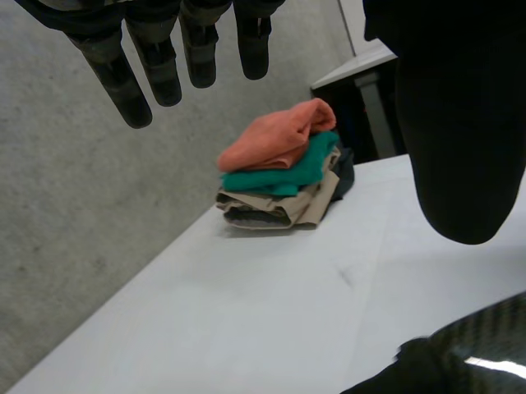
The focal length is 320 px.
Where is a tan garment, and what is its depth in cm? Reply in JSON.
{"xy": [247, 211], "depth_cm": 63.3}
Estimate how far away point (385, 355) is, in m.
0.303
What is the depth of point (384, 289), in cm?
38.0
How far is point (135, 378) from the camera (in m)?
0.413
